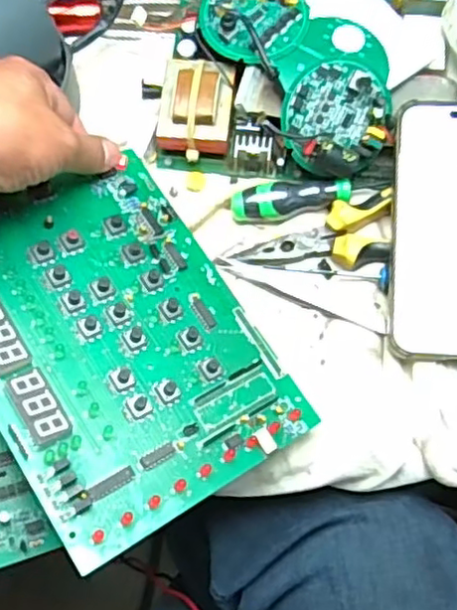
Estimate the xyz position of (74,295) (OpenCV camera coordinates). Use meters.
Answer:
(-0.088, -0.005, 0.371)

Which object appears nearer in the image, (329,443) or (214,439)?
(214,439)

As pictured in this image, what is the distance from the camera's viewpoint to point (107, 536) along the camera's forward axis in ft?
1.036

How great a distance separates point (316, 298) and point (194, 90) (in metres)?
0.157

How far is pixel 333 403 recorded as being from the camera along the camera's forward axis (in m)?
0.396

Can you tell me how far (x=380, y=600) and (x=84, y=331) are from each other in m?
0.231

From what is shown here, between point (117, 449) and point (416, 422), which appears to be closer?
point (117, 449)

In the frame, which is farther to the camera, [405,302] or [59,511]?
[405,302]

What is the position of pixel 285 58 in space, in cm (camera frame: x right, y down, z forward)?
(3.7, -15.9, 43.1)

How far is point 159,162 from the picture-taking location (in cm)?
46.2

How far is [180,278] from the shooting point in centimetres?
39.9

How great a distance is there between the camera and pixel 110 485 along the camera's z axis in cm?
32.8

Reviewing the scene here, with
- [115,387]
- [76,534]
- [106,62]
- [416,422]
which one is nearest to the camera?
[76,534]

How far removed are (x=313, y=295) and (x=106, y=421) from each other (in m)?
0.162

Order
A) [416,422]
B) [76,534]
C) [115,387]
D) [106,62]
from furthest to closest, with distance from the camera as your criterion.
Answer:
1. [106,62]
2. [416,422]
3. [115,387]
4. [76,534]

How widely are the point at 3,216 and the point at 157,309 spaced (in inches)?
4.13

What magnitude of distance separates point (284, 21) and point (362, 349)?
0.220m

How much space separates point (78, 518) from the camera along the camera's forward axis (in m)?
0.316

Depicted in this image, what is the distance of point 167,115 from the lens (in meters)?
0.438

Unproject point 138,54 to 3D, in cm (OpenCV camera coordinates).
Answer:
(-6.5, -18.0, 48.1)

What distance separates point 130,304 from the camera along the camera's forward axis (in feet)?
1.247

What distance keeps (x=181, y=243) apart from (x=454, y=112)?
0.188m

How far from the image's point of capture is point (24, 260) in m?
0.373
